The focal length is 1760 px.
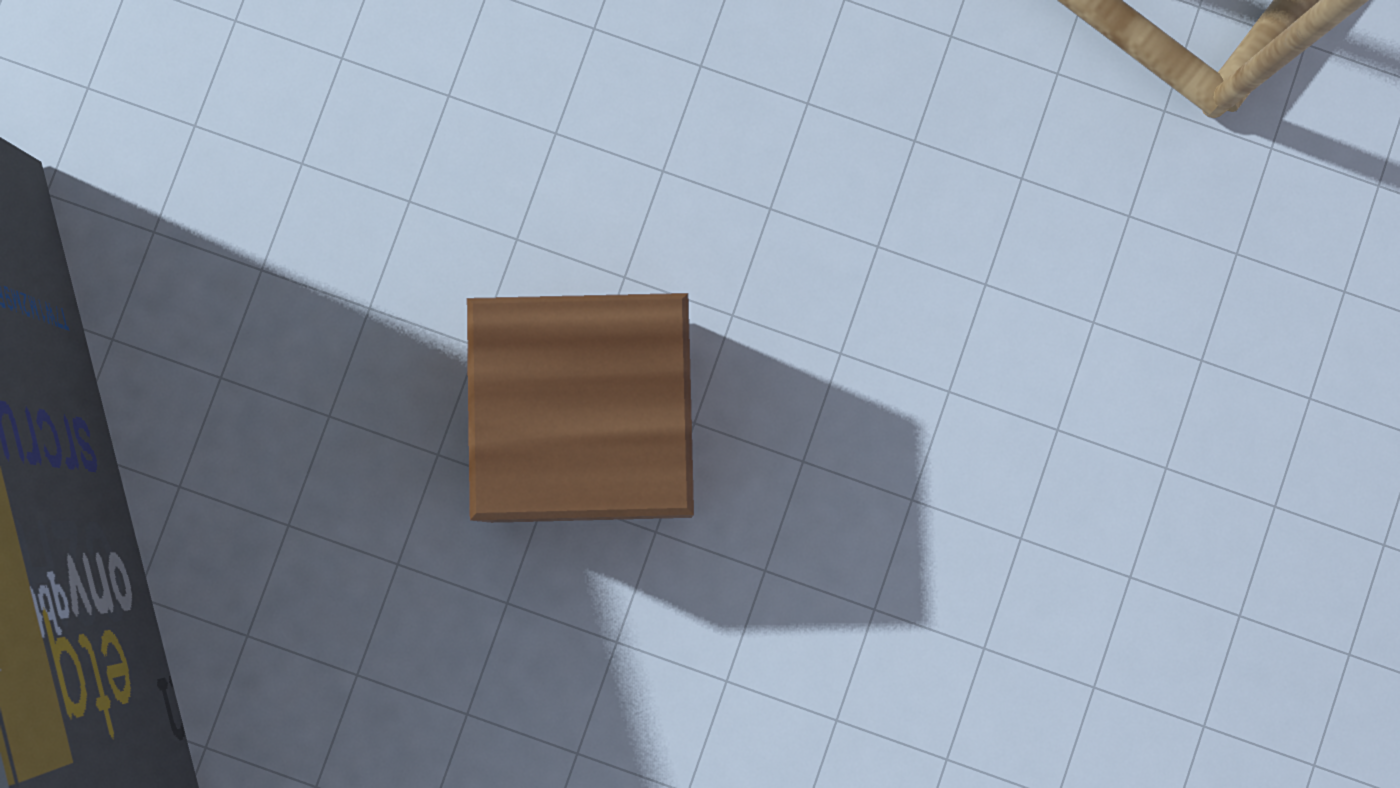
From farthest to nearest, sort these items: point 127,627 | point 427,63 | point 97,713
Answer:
point 427,63
point 127,627
point 97,713

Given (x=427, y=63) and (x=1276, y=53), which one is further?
(x=427, y=63)

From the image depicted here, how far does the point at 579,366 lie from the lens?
22.5cm

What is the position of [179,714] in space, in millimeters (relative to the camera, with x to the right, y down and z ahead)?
(-73, 45, 247)

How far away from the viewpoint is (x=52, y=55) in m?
0.26

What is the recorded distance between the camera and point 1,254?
226 mm

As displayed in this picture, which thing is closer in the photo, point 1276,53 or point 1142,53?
point 1276,53

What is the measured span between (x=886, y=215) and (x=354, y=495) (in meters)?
0.09

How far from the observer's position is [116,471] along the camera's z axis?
0.817 feet

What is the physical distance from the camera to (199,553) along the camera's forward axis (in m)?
0.25

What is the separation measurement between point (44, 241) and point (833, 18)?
0.383 feet

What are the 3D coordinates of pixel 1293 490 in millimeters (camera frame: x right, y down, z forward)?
(85, 14, 253)

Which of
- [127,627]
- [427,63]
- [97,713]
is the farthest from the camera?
[427,63]

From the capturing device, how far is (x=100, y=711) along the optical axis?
0.22 meters

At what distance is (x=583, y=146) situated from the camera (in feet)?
0.84

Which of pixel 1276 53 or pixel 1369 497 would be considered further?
pixel 1369 497

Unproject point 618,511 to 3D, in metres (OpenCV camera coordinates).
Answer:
(-0.010, 0.015, 0.223)

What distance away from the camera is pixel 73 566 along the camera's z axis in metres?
0.22

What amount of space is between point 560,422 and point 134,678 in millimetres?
67

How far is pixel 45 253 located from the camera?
244 millimetres

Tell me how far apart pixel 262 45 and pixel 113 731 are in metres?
0.10
